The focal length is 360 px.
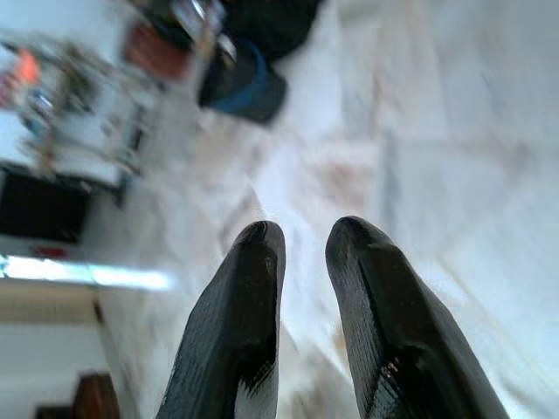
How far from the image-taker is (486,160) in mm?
796

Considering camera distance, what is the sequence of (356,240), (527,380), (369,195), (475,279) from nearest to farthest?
(356,240)
(527,380)
(475,279)
(369,195)

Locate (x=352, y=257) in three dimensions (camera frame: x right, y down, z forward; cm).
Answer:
(1.5, 1.1, 7.6)

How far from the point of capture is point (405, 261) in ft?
0.236

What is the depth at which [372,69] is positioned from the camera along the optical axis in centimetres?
110.7

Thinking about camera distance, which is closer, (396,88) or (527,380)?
(527,380)

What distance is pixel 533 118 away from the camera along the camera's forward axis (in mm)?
761

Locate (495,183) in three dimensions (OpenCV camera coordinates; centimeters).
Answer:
(47.0, -4.8, 78.1)

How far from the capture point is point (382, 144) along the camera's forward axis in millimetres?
1005

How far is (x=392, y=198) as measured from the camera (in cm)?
93.5

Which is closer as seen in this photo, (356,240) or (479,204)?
(356,240)

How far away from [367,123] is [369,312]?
1.073 m

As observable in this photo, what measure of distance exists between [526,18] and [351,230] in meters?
0.978

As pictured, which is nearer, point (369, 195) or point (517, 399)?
point (517, 399)

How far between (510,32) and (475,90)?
14.2cm

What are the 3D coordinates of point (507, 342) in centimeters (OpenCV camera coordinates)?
(42.9, 26.3, 67.1)

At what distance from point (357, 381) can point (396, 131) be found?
0.975 m

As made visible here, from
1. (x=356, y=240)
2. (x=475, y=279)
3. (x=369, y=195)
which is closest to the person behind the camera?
(x=356, y=240)

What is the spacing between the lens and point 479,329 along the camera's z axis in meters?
0.723

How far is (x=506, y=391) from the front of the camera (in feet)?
2.128

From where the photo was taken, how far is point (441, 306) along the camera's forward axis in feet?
0.211

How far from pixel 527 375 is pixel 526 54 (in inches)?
26.32

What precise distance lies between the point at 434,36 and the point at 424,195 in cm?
43.8
